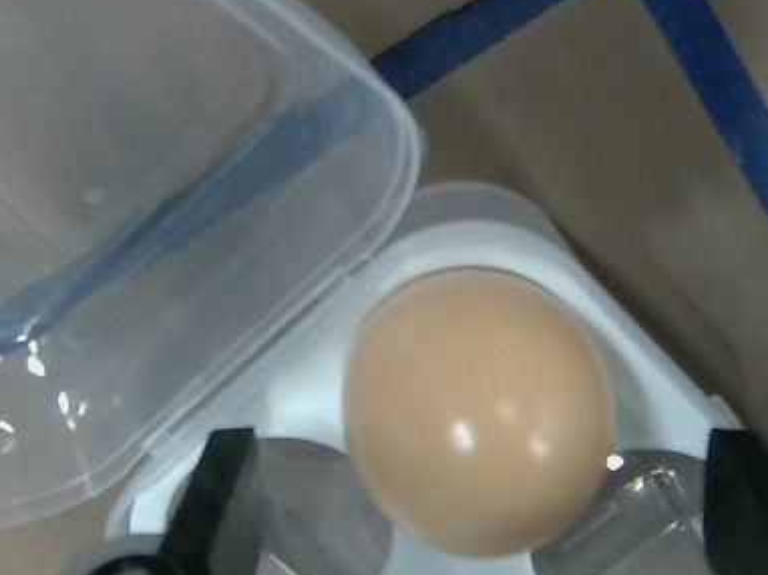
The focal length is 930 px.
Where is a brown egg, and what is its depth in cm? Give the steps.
Position in the image: (477, 409)
Edges: (479, 268), (479, 555)
Span in the image = 555 - 268 = 287 px
True span ~ 4.2 cm
Depth = focal length * true span / span in the image = 930 * 4.2 / 287 = 13.6 cm
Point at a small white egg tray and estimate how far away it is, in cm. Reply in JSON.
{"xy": [459, 226], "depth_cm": 14.9}
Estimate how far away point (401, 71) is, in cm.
17.3
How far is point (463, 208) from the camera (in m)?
0.167
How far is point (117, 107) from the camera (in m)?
0.174
